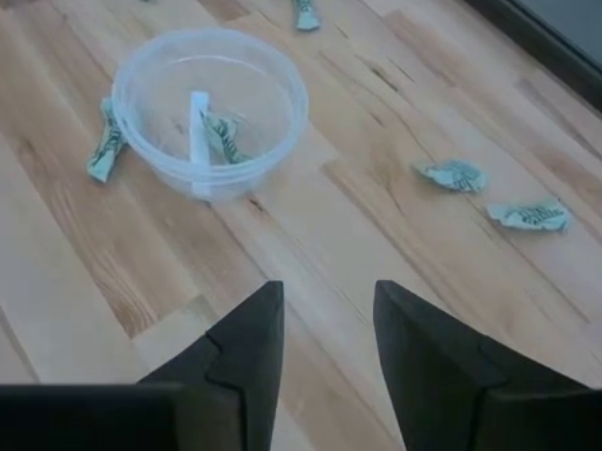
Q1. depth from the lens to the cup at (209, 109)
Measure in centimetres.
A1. 29.6 centimetres

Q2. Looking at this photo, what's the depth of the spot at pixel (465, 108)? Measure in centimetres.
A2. 34.6 centimetres

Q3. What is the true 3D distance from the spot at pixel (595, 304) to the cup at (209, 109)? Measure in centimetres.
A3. 28.4 centimetres

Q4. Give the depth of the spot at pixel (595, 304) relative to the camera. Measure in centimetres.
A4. 28.3 centimetres

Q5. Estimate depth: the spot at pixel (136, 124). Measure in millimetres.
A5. 227 millimetres

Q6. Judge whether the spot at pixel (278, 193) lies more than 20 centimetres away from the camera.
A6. yes

